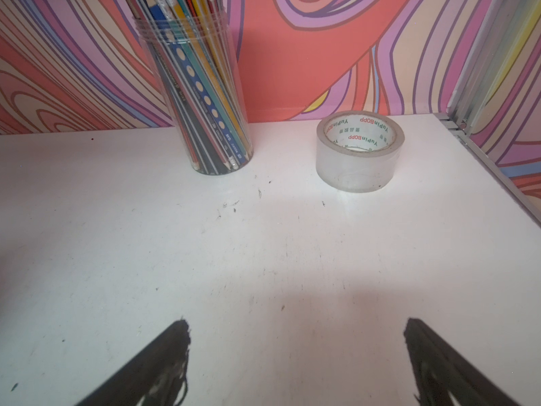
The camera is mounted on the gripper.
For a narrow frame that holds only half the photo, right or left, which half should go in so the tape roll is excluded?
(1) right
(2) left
2

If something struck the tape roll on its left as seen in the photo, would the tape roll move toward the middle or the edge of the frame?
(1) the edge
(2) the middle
1

